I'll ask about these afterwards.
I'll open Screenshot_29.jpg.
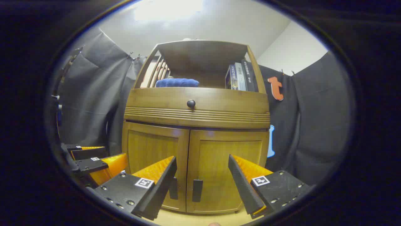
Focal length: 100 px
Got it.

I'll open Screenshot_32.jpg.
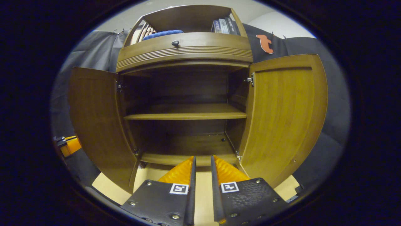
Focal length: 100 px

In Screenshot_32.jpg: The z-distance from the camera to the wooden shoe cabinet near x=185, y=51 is 28 cm.
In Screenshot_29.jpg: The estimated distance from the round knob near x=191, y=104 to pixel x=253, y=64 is 44 cm.
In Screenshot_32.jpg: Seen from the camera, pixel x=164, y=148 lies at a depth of 59 cm.
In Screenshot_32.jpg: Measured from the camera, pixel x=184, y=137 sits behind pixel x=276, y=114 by 54 cm.
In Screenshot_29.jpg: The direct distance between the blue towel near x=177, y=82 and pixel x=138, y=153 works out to 32 cm.
